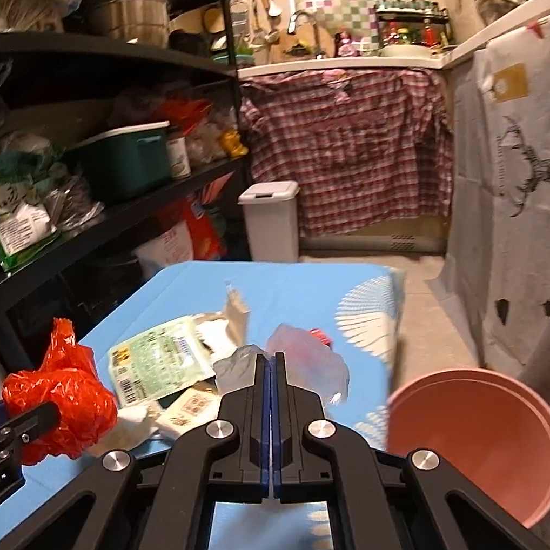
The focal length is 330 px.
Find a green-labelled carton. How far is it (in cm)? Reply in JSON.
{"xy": [161, 362], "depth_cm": 36.9}
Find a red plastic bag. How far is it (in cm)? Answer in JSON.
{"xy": [64, 400], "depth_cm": 17.9}
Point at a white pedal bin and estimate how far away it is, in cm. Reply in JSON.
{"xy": [272, 222], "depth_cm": 117.8}
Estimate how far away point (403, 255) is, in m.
1.362
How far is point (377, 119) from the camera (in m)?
1.093
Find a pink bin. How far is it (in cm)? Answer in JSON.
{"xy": [474, 438], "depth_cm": 38.7}
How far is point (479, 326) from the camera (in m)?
0.746
